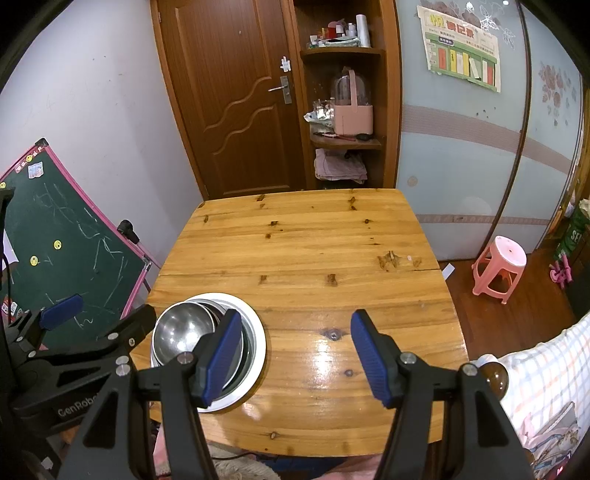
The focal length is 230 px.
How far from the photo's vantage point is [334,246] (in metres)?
0.49

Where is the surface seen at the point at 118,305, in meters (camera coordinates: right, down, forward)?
(-0.587, 0.167, 0.564)

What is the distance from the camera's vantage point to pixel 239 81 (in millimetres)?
1068

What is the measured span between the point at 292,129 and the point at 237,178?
0.56m

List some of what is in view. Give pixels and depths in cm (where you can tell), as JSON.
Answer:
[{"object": "wall poster", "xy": [461, 60]}, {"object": "checked cloth", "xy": [545, 373]}, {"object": "nested steel bowls", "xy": [183, 332], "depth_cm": 29.1}]

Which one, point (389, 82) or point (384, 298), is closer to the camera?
point (384, 298)

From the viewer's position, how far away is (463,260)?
3.945 ft

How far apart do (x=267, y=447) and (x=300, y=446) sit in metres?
0.05

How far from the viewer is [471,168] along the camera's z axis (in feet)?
2.50

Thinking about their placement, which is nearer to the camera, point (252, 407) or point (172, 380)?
point (172, 380)

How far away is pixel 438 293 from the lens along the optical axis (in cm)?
36.7

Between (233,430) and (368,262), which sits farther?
(368,262)

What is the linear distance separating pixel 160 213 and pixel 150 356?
1099mm

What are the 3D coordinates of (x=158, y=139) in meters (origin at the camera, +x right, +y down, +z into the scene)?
(-0.855, -0.720, 1.082)

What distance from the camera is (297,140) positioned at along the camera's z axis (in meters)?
1.37

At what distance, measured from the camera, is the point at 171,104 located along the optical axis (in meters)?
1.13

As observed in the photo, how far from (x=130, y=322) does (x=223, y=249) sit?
0.44 metres

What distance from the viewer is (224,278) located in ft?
1.52
